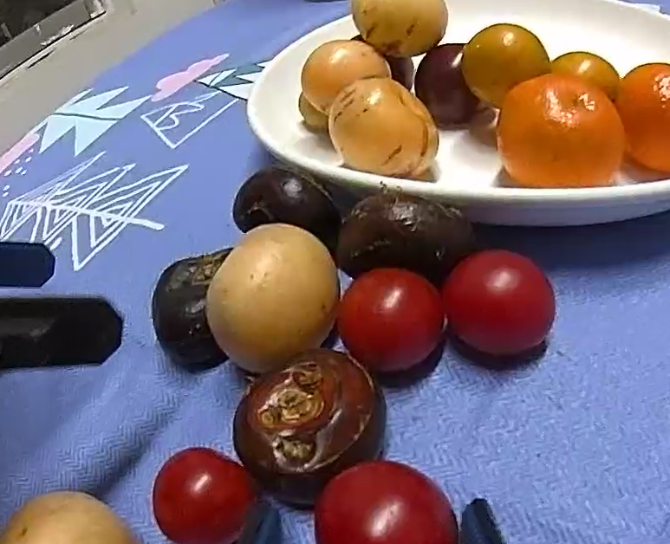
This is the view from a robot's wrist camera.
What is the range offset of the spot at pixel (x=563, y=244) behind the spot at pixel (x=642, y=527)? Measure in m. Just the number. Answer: 0.079
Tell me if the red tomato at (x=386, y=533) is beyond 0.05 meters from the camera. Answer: yes
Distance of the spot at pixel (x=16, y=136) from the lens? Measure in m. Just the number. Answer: 1.173
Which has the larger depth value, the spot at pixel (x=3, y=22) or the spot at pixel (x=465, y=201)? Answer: spot at pixel (x=3, y=22)
